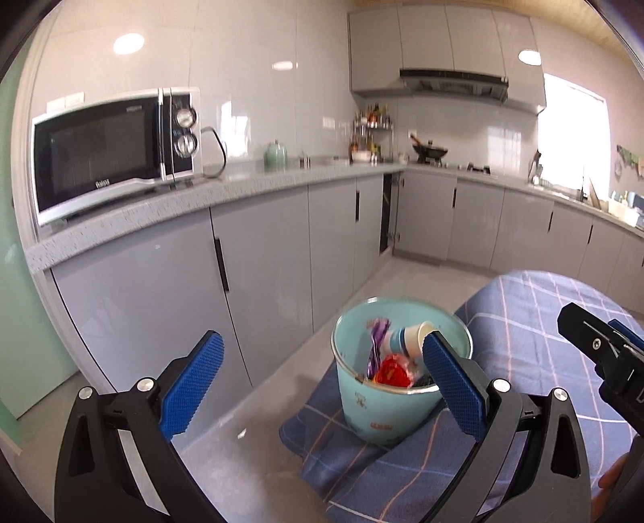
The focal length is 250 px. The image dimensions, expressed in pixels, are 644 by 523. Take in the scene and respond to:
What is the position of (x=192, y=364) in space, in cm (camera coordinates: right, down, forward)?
(-4.9, 3.8, 7.9)

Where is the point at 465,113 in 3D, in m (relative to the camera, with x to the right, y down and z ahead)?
(1.312, -1.383, 1.686)

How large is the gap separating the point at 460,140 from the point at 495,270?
1.208 metres

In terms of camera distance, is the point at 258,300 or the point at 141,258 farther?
the point at 258,300

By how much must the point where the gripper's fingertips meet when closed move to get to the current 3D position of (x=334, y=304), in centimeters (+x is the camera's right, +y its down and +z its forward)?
(6.2, 16.8, 111.1)

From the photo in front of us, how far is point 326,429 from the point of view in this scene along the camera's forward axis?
1.365ft

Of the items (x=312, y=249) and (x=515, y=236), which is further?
(x=515, y=236)

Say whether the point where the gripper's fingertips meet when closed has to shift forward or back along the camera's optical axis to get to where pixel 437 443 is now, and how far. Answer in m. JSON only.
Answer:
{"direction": "forward", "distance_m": 0.098}

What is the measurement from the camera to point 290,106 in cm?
135.7

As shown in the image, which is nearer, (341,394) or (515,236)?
(341,394)

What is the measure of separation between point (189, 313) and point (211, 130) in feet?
2.982

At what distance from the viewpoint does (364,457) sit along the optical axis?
36.1 centimetres

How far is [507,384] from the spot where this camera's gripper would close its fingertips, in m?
0.095

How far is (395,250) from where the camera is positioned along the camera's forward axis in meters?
2.033

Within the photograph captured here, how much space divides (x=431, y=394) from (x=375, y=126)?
2.303m

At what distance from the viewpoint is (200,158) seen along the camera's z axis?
1.850 ft

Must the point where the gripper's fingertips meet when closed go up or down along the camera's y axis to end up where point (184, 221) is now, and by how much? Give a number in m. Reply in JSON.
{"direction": "up", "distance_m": 0.127}

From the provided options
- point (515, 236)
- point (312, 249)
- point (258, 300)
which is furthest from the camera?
point (515, 236)

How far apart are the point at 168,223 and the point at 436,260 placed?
1892 mm

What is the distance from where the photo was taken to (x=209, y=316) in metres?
0.588

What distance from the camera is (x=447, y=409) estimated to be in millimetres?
251

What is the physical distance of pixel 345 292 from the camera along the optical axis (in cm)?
133.0

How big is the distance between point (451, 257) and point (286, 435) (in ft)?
5.796

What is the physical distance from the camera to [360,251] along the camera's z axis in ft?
4.472

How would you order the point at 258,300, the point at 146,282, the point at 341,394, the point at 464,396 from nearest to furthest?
the point at 464,396, the point at 341,394, the point at 146,282, the point at 258,300

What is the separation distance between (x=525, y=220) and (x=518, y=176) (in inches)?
25.39

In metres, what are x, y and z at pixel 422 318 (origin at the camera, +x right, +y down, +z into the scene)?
(0.187, 0.102, 0.431)
